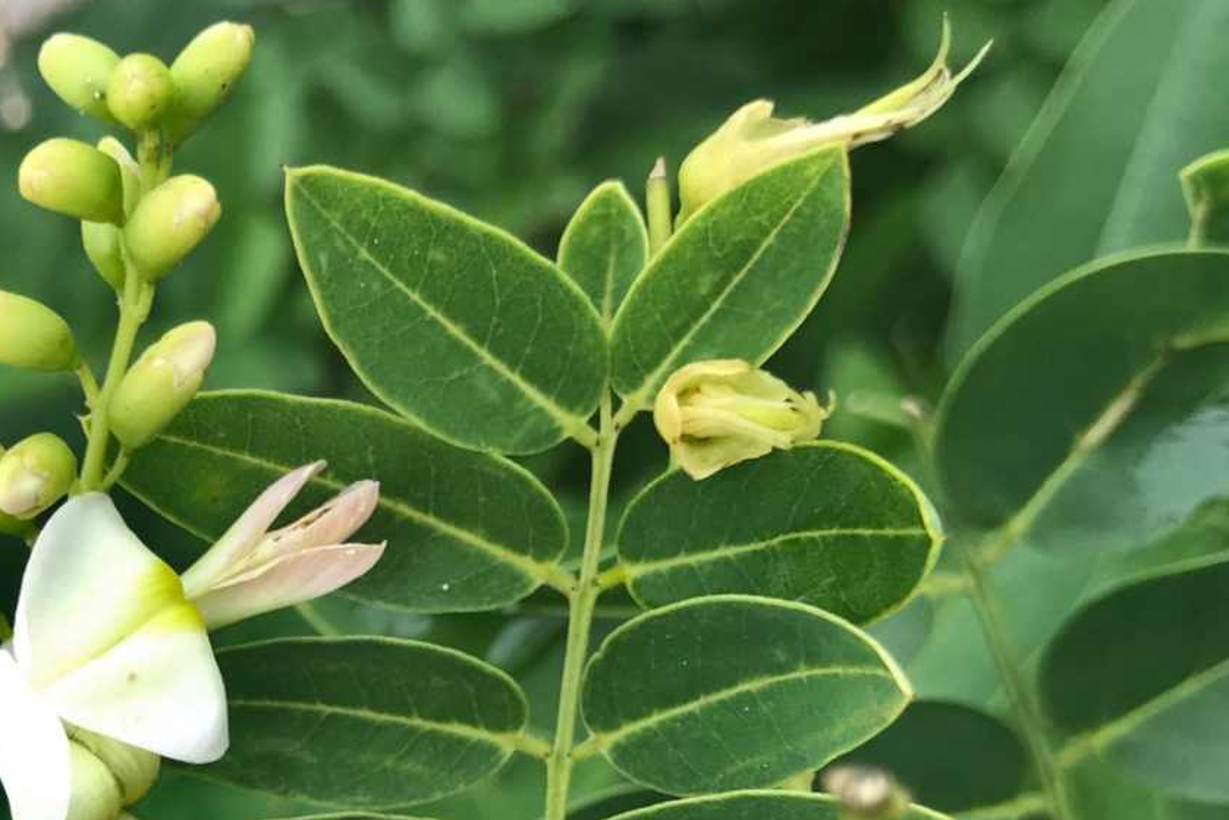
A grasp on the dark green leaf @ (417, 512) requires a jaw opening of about 1.3 centimeters.
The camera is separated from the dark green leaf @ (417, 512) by 19.7 centimeters.
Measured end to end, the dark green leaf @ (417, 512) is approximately 3.1 centimeters.
